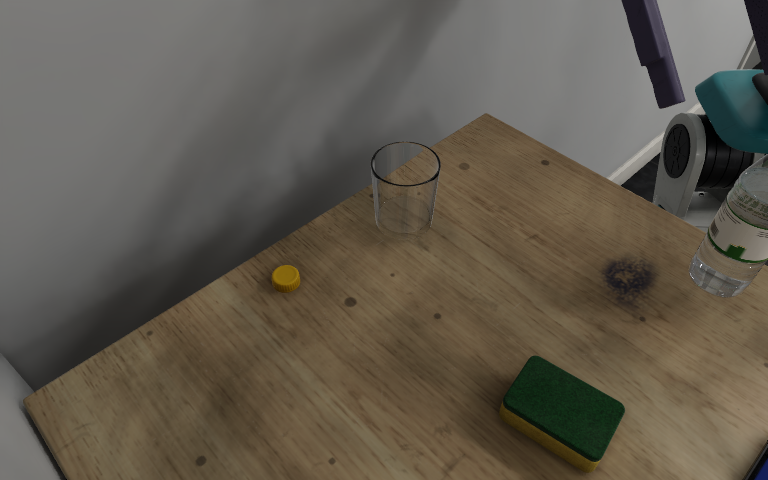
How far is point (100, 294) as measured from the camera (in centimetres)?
76.7

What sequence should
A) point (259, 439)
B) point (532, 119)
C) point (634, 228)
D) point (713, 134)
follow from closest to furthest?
point (259, 439)
point (634, 228)
point (713, 134)
point (532, 119)

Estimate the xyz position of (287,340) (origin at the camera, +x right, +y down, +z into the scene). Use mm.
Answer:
(-101, 105, 620)

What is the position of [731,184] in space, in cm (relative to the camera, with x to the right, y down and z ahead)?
(61.8, -9.9, 105.3)

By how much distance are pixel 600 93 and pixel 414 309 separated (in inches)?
46.25

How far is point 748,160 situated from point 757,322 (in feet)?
1.62

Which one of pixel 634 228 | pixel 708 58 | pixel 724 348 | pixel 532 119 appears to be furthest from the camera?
pixel 708 58

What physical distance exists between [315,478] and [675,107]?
82.05 inches

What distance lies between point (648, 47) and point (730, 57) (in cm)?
213.3

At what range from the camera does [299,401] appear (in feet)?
1.88

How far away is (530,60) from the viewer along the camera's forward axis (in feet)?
4.01

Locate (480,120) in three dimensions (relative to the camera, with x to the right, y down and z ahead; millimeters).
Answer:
(145, -179, 887)

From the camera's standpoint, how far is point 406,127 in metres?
1.04

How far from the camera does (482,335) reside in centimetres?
62.4

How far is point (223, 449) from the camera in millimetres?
539

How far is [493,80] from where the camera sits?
1162mm

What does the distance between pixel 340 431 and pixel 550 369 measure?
20.6 centimetres

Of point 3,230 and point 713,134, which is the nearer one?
point 3,230

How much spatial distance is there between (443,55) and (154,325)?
0.65 metres

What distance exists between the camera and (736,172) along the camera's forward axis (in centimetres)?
102.7

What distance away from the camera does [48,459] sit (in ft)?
1.75

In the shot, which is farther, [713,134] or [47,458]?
[713,134]

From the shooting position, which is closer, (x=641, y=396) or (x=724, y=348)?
(x=641, y=396)
